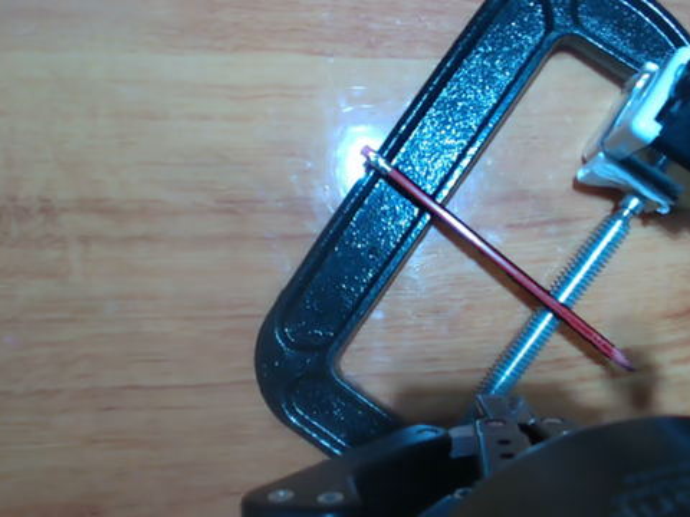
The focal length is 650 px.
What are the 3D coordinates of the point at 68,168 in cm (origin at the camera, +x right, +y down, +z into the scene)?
(-15.4, -5.0, 37.7)

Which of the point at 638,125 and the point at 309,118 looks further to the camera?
the point at 309,118

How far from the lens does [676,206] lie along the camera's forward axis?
0.332 meters

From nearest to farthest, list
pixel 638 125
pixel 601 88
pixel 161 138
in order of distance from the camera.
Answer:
pixel 638 125
pixel 601 88
pixel 161 138

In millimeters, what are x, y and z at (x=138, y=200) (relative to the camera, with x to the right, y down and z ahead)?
(-115, -33, 374)

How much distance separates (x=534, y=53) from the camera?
341 millimetres

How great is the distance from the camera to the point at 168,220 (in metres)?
0.372

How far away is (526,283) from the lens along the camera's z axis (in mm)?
324

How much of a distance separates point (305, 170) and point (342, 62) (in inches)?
2.51

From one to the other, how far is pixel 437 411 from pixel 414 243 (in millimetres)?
94

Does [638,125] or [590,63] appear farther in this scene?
[590,63]

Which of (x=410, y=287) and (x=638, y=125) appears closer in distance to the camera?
(x=638, y=125)

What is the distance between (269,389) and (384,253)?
3.78 inches

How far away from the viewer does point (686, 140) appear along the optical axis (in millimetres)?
266

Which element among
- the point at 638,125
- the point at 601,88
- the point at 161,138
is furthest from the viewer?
the point at 161,138

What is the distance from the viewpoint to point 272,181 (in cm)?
36.7

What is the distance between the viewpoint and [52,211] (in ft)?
1.239

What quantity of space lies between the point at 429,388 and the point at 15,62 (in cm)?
29.6

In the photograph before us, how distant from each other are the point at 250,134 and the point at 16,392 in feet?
0.638

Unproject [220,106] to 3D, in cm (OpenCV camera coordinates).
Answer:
(-6.9, -8.5, 37.1)

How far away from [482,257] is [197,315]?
0.162 metres

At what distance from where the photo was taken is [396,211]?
35.0 cm

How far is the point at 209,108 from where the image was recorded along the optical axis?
0.371 metres
